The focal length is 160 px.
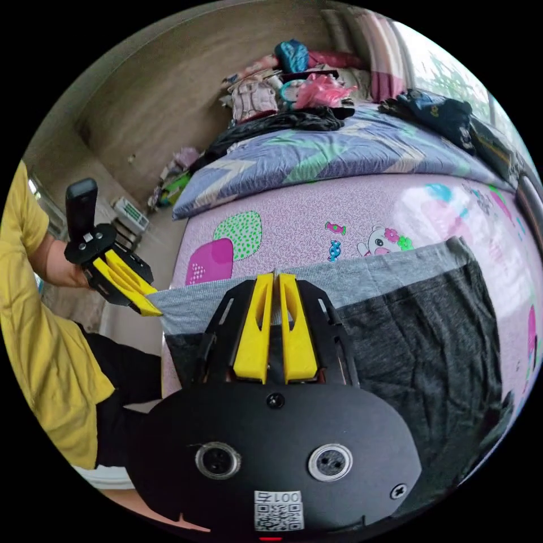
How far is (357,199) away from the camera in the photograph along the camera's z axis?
0.32 metres

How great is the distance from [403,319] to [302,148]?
52.2 cm

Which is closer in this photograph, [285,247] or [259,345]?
[259,345]

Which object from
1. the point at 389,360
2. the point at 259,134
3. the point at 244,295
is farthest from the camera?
the point at 259,134

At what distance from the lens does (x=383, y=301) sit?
0.21 meters

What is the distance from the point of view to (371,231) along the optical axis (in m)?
0.28

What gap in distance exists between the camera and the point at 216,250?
0.37 metres

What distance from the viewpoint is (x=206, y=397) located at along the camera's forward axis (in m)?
0.04

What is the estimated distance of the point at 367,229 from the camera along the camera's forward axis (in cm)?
28.2

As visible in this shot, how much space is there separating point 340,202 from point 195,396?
0.41 m

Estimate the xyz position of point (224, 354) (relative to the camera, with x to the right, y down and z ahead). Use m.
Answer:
(-0.022, 0.034, 0.064)

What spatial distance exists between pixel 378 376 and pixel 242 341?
0.22 meters

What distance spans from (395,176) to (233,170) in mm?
496

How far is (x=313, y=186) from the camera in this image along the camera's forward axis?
1.258 feet

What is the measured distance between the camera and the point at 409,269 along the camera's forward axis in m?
0.22

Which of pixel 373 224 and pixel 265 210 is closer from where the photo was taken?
pixel 373 224

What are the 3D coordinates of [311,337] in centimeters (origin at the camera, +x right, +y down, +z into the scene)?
(1.8, 2.9, 7.3)

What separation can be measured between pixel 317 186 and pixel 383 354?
1.344 ft

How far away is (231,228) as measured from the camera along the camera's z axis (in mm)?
390

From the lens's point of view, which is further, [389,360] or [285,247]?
[285,247]

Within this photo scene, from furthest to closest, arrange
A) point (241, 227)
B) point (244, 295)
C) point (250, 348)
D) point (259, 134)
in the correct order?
point (259, 134) > point (241, 227) > point (244, 295) > point (250, 348)

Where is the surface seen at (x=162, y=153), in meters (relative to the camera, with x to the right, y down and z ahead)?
(-1.815, -2.007, 1.723)

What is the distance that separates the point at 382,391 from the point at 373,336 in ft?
0.27
